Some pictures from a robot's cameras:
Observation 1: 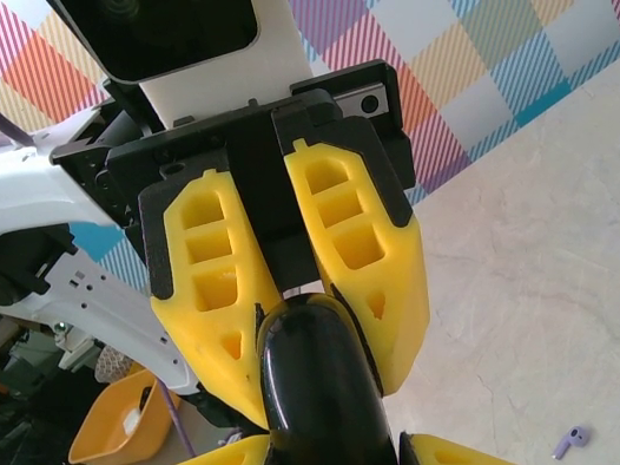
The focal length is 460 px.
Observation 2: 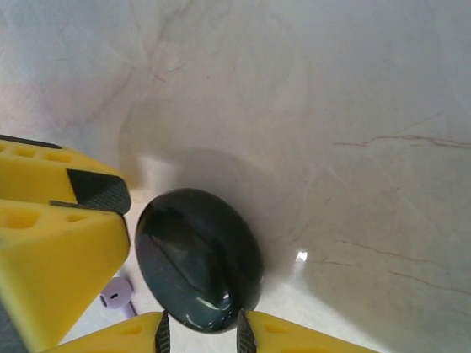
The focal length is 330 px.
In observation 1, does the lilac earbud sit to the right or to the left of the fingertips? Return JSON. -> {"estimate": "right"}
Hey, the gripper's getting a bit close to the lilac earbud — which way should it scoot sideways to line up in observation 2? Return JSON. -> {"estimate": "left"}
